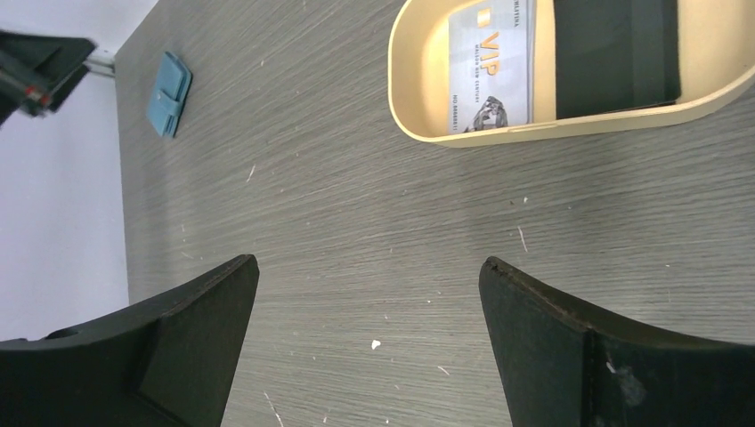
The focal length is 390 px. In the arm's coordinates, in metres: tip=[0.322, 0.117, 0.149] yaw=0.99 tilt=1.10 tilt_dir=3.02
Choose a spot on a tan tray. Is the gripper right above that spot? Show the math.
Tan tray: pixel (717, 22)
Going straight down, the gripper lands at: (503, 254)
Offset right in the image ~ 0.109 m
Offset up in the image ~ 0.112 m
Image right, in the arm's axes = (cos(yaw), sin(yaw)) = (cos(0.99), sin(0.99)) = (0.549, 0.836)
Image up, in the arm's axes = (-sin(yaw), cos(yaw)) = (-0.836, 0.549)
Move = offset right * image right + offset up * image up = 0.109 * (0.549, 0.836) + 0.112 * (-0.836, 0.549) = (-0.034, 0.153) m
New position = tip + move = (0.322, 0.117) + (-0.034, 0.153) = (0.288, 0.270) m
Distance to move = sqrt((-0.034)**2 + 0.153**2) = 0.157 m
Lined up (within 0.02 m)? 0.157 >= 0.02, so no
